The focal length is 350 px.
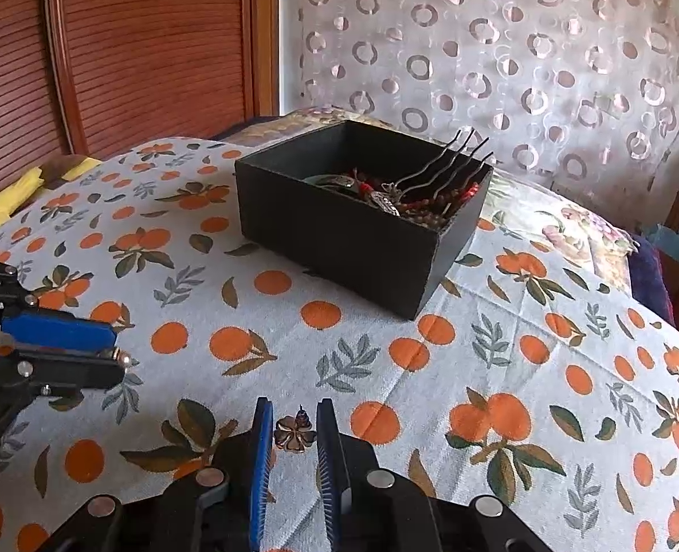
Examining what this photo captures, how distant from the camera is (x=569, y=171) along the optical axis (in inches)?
62.31

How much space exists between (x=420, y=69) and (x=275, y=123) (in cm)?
105.4

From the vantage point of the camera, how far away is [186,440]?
123mm

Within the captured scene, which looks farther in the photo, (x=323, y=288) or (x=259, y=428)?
(x=323, y=288)

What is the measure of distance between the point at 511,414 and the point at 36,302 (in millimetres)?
234

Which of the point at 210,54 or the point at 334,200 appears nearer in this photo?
the point at 334,200

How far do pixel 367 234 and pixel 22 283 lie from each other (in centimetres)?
24.6

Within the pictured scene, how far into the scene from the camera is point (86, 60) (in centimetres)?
57.6

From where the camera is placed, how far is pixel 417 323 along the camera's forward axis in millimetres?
185

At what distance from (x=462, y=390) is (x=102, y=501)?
15.2 cm

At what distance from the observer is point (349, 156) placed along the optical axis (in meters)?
0.28

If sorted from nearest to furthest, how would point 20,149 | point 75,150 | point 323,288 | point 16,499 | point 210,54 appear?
point 16,499 < point 323,288 < point 20,149 < point 75,150 < point 210,54

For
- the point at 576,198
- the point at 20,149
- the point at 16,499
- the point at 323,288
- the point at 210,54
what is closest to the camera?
the point at 16,499

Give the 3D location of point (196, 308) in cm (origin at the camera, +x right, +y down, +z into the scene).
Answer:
(-7.7, 1.7, 17.9)

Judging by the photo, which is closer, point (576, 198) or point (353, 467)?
point (353, 467)

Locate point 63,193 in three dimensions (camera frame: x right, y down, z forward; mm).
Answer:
(-293, -103, 290)

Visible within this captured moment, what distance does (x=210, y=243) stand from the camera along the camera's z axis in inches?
8.89

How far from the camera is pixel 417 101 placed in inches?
70.98

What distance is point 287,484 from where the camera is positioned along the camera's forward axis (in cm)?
11.5

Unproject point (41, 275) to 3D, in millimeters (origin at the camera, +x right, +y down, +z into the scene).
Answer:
(-215, -9, 191)

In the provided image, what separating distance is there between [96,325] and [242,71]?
4.133ft

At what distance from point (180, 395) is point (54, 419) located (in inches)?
2.71

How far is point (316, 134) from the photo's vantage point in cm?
24.8
